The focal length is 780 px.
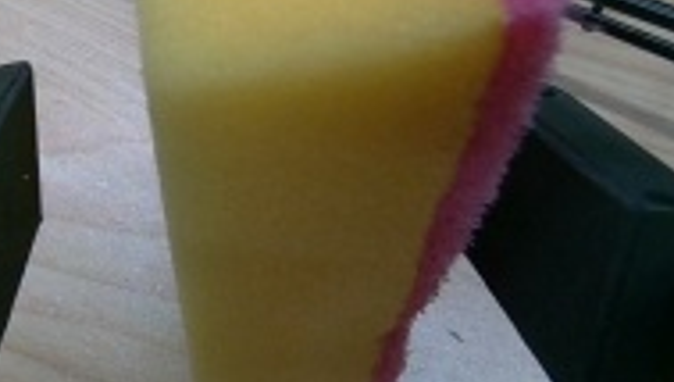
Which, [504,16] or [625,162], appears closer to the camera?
[504,16]

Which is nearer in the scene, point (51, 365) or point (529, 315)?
point (529, 315)

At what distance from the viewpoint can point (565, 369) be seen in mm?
89

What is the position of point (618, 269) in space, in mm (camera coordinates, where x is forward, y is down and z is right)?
(80, 7, 26)

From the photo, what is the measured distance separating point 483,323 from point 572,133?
75mm

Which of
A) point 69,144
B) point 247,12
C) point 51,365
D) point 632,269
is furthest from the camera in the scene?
point 69,144

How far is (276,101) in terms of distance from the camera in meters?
0.054

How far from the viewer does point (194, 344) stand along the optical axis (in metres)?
0.090

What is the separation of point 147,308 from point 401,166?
0.103 m

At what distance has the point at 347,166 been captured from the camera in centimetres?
6.2

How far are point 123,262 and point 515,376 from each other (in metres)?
0.077

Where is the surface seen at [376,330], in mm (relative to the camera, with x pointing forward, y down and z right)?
(95, 16, 4)

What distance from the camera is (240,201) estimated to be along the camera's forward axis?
64 mm

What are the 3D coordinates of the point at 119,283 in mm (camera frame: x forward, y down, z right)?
(156, 19, -44)

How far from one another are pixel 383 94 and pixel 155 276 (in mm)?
113

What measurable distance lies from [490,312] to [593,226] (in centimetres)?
8.0

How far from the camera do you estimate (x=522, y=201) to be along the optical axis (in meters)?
0.095

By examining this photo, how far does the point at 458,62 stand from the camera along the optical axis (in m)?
0.054

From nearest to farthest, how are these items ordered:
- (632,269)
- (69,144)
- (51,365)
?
(632,269), (51,365), (69,144)

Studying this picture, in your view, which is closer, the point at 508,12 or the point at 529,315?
the point at 508,12

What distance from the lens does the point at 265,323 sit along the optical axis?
87 mm

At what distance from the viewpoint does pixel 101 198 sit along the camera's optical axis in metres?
0.165

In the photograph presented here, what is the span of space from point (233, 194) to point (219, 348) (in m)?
0.034
